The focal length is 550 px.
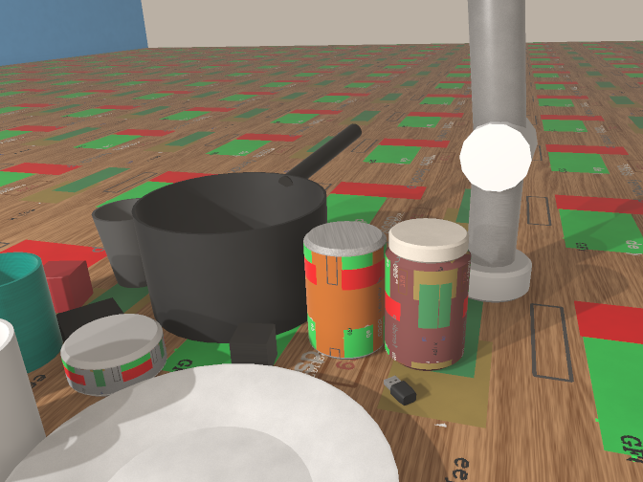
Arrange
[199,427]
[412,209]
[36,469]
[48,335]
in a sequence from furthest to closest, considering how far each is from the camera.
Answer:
[412,209], [48,335], [199,427], [36,469]

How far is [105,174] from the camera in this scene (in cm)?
112.0

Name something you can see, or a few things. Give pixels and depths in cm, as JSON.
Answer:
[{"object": "cube", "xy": [68, 284], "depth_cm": 58.6}, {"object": "can", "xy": [113, 354], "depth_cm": 46.2}, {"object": "pot", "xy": [235, 264], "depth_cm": 49.9}, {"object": "jar", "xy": [427, 293], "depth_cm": 44.3}]

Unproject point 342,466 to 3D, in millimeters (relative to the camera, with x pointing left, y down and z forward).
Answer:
(-14, 152, 370)

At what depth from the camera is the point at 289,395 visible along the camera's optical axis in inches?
17.02

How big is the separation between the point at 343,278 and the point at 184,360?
172mm

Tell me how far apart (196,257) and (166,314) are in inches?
3.41

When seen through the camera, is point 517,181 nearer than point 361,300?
No

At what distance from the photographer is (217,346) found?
52.8 cm

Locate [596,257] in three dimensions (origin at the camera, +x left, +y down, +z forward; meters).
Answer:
(-0.341, 0.021, 0.674)

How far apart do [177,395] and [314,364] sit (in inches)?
4.81

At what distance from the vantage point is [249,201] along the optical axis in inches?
26.76

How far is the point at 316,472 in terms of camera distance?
1.222 ft

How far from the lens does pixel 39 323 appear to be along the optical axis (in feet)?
1.646

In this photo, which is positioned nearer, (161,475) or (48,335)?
(161,475)

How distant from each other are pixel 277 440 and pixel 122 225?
1.048 ft

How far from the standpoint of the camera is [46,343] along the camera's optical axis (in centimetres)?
51.1

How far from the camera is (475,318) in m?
0.555
